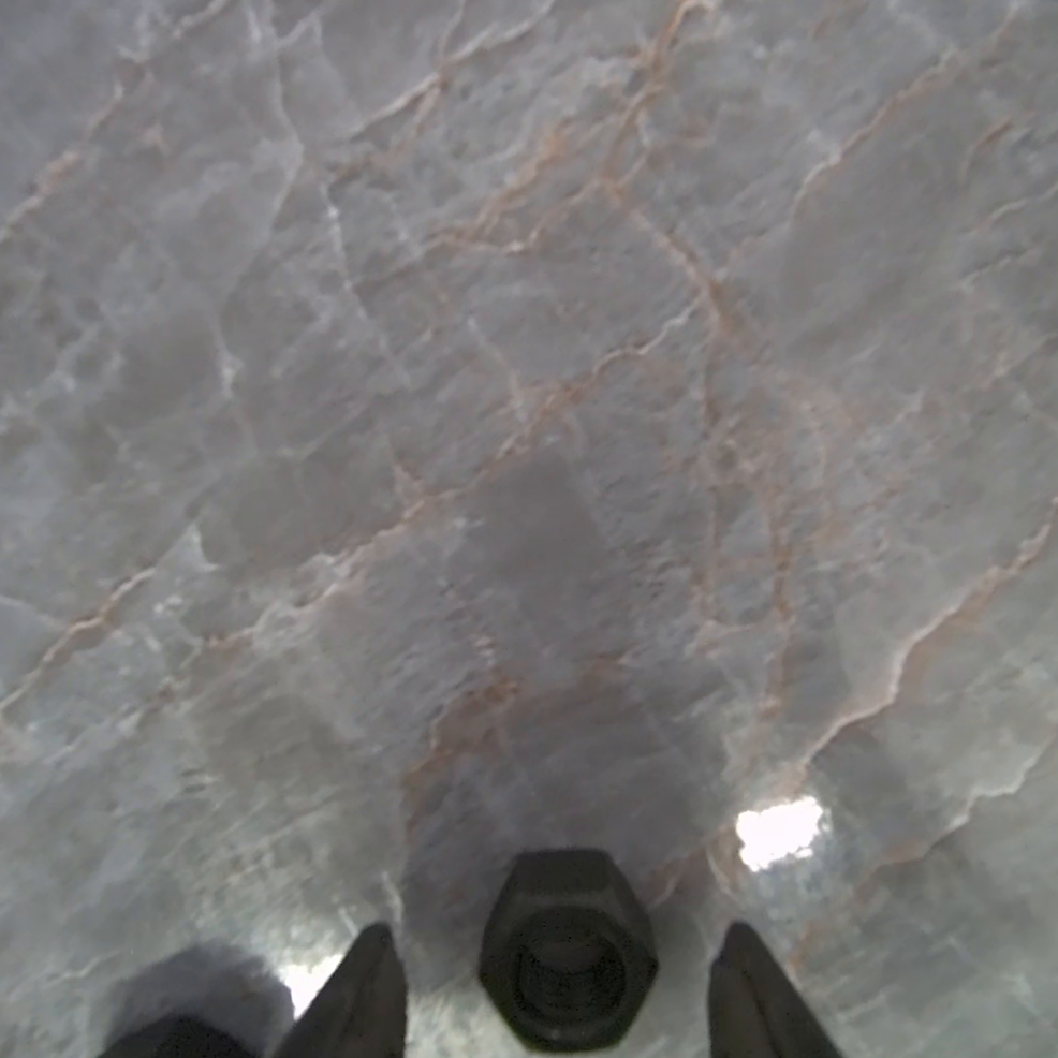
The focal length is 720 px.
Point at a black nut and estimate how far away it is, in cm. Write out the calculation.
Pixel: (571, 965)
Edges: (482, 950), (654, 950)
Size in the image = 654 - 482 = 172 px
Real size ≈ 2.1 cm
Distance = focal length × real size / size in the image = 720 × 2.1 / 172 = 8.8 cm
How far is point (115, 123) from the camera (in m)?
0.088
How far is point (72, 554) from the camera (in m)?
0.094
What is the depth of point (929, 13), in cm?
8.8
